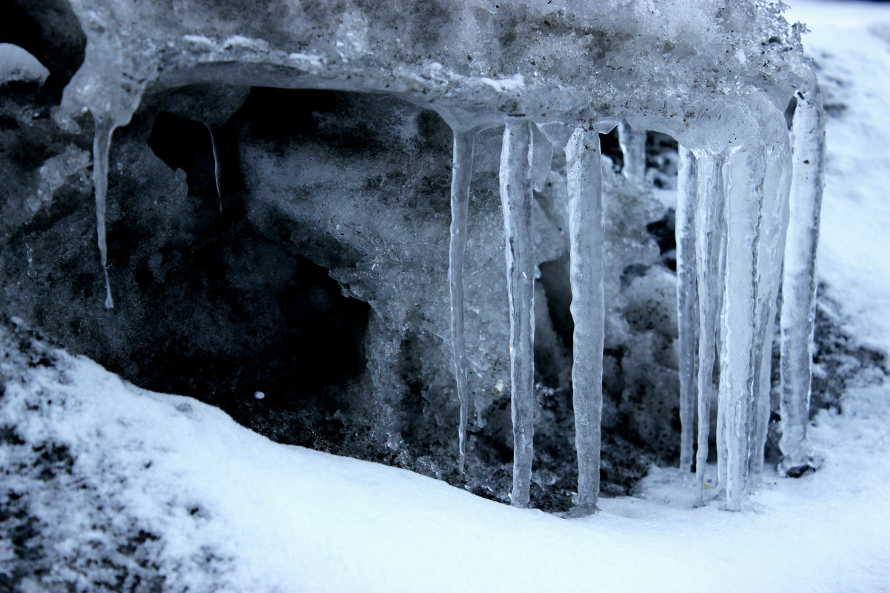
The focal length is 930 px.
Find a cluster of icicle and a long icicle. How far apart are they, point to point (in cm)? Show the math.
Cluster of icicle: pixel (701, 286), depth ≈ 74.4 cm
Long icicle: pixel (519, 295), depth ≈ 69.0 cm
Difference across the image ≈ 15.0 cm
Depth difference = 74.4 − 69.0 = 5.4 cm
Distance = √(difference across the image² + depth difference²) = √(15.0² + 5.4²) = 15.9 cm
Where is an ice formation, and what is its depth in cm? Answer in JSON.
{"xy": [216, 165], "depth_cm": 74.5}
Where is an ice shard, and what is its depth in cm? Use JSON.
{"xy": [800, 283], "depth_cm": 78.7}
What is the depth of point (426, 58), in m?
0.640
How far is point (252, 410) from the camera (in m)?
0.750
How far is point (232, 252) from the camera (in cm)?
77.7
